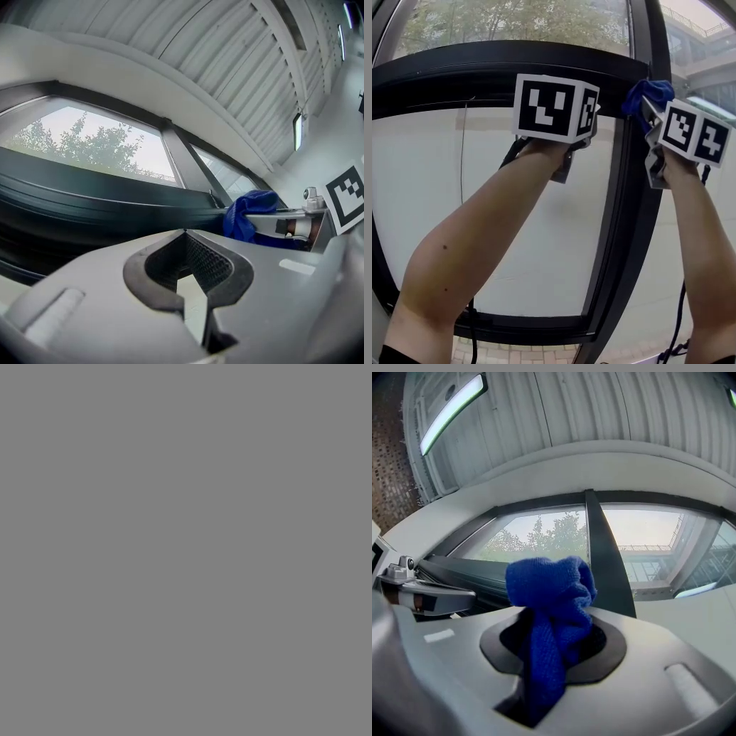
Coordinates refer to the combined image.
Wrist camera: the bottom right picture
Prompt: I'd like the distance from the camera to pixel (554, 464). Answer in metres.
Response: 0.669 m

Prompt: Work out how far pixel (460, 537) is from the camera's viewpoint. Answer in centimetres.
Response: 66.8 cm

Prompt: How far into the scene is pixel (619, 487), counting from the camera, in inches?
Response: 26.0 in

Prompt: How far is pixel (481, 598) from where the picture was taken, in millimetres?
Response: 175 mm

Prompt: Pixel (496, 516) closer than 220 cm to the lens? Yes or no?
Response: Yes

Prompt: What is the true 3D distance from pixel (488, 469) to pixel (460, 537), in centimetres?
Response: 93.9 cm

